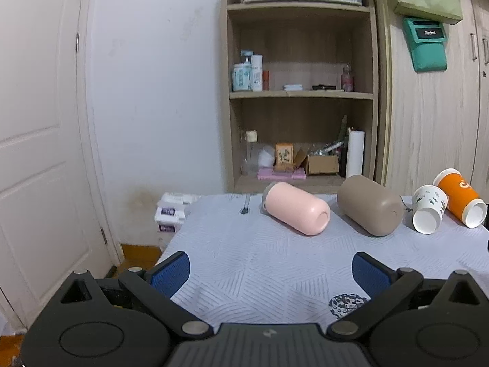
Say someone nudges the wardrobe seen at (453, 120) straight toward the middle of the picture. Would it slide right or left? left
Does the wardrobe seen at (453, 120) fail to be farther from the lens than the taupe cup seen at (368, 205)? no
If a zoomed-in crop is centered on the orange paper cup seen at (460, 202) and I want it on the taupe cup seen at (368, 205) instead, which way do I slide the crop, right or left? left
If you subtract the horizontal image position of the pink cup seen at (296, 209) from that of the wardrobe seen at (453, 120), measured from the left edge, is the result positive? yes
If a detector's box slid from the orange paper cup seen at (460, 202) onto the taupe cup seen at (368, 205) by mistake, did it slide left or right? left
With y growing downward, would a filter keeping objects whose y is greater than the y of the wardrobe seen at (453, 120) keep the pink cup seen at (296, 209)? yes
